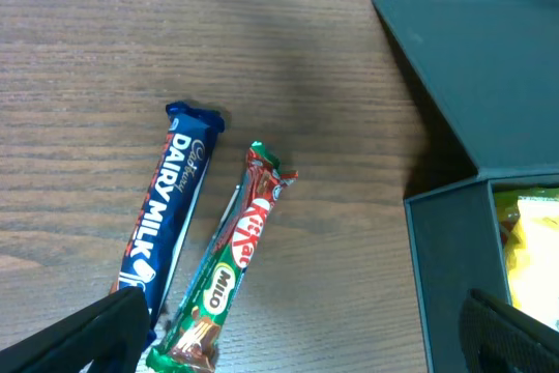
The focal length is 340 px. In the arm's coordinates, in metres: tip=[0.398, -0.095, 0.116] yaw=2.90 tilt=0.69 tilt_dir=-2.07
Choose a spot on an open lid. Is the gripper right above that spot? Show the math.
Open lid: at (515, 84)
Spot straight below the gripper: (257, 278)
Gap right in the image ≈ 0.160 m
Gap up in the image ≈ 0.126 m
Image right, in the arm's axes = (cos(yaw), sin(yaw)) = (cos(2.90), sin(2.90)) = (-0.971, 0.239)
Image up, in the arm's axes = (-sin(yaw), cos(yaw)) = (-0.239, -0.971)
Move = gap right × image right + gap up × image up = 0.160 × (-0.971, 0.239) + 0.126 × (-0.239, -0.971) = (-0.185, -0.084) m
Target = tip + move = (0.398, -0.095) + (-0.185, -0.084) = (0.213, -0.179) m
Length of the move = √((-0.185)² + (-0.084)²) = 0.203 m
Lined up (within 0.02 m)? 0.203 ≥ 0.02, so no
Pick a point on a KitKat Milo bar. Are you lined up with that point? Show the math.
KitKat Milo bar: at (230, 275)
Spot straight below the gripper: (257, 278)
Gap right in the image ≈ -0.018 m
Gap up in the image ≈ 0.003 m
Image right, in the arm's axes = (cos(yaw), sin(yaw)) = (cos(2.90), sin(2.90)) = (-0.971, 0.239)
Image up, in the arm's axes = (-sin(yaw), cos(yaw)) = (-0.239, -0.971)
Move = gap right × image right + gap up × image up = -0.018 × (-0.971, 0.239) + 0.003 × (-0.239, -0.971) = (0.017, -0.007) m
Target = tip + move = (0.398, -0.095) + (0.017, -0.007) = (0.415, -0.102) m
Length of the move = √(0.017² + (-0.007)²) = 0.018 m
Lined up (within 0.02 m)? 0.018 < 0.02, so yes
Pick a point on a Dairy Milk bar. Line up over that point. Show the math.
Dairy Milk bar: at (169, 224)
Spot straight below the gripper: (257, 278)
Gap right in the image ≈ -0.053 m
Gap up in the image ≈ 0.031 m
Image right, in the arm's axes = (cos(yaw), sin(yaw)) = (cos(2.90), sin(2.90)) = (-0.971, 0.239)
Image up, in the arm's axes = (-sin(yaw), cos(yaw)) = (-0.239, -0.971)
Move = gap right × image right + gap up × image up = -0.053 × (-0.971, 0.239) + 0.031 × (-0.239, -0.971) = (0.044, -0.043) m
Target = tip + move = (0.398, -0.095) + (0.044, -0.043) = (0.442, -0.138) m
Length of the move = √(0.044² + (-0.043)²) = 0.062 m
Lined up to begin with (within 0.02 m)? 0.062 ≥ 0.02, so no
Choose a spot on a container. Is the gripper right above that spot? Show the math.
Container: at (453, 270)
Spot straight below the gripper: (257, 278)
Gap right in the image ≈ 0.113 m
Gap up in the image ≈ 0.006 m
Image right, in the arm's axes = (cos(yaw), sin(yaw)) = (cos(2.90), sin(2.90)) = (-0.971, 0.239)
Image up, in the arm's axes = (-sin(yaw), cos(yaw)) = (-0.239, -0.971)
Move = gap right × image right + gap up × image up = 0.113 × (-0.971, 0.239) + 0.006 × (-0.239, -0.971) = (-0.111, 0.021) m
Target = tip + move = (0.398, -0.095) + (-0.111, 0.021) = (0.287, -0.074) m
Length of the move = √((-0.111)² + 0.021²) = 0.113 m
Lined up (within 0.02 m)? 0.113 ≥ 0.02, so no
